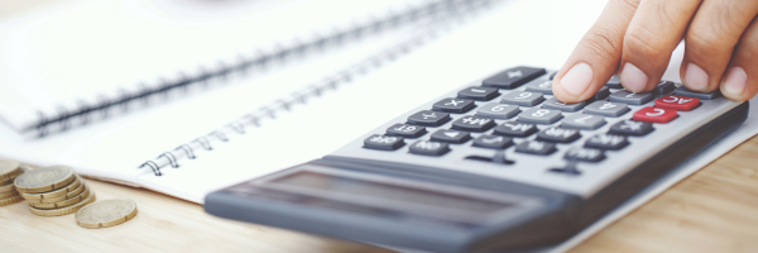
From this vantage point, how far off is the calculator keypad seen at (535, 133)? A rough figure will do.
11 in
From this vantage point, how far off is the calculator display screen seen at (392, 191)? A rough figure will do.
10 in
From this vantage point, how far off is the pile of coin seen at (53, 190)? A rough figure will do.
12 in
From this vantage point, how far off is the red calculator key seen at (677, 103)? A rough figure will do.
11 in
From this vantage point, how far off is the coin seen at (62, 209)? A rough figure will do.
12 in
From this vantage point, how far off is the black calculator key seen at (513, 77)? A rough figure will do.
14 in
